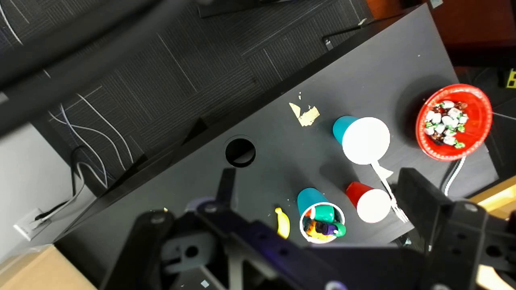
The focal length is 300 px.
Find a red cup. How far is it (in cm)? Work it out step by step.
Location: (369, 198)
Endpoints: (361, 219), (372, 188)
Size in the image = sqrt((372 - 361)^2 + (219 - 188)^2) = 33 px
Actual size: about 7.4 cm
Depth = focal length * actual size / size in the image = 300 * 7.4 / 33 = 67.3 cm
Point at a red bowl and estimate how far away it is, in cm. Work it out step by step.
Location: (462, 93)
Endpoints: (424, 152), (483, 92)
Size in the image = sqrt((483 - 424)^2 + (152 - 92)^2) = 84 px
Actual size: about 17.9 cm
Depth = focal length * actual size / size in the image = 300 * 17.9 / 84 = 63.9 cm
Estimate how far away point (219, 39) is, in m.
1.35
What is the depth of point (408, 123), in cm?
71.6
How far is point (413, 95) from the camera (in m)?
0.70
